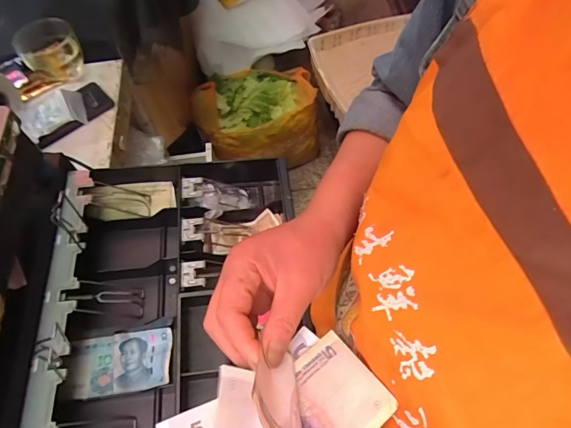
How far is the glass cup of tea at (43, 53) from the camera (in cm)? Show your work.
Endpoints: (14, 49), (81, 49)
True size: about 12.4 cm
Size in pixels = 81 - 14 = 67 px
Focal length: about 390 px
Depth = focal length * true size / size in pixels = 390 * 12.4 / 67 = 72.2 cm
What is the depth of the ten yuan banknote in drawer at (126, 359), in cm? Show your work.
Endpoints: (68, 371), (170, 356)
True size: about 12.2 cm
Size in pixels = sqrt((170 - 68)^2 + (371 - 356)^2) = 103 px
Depth = focal length * true size / size in pixels = 390 * 12.2 / 103 = 46.2 cm
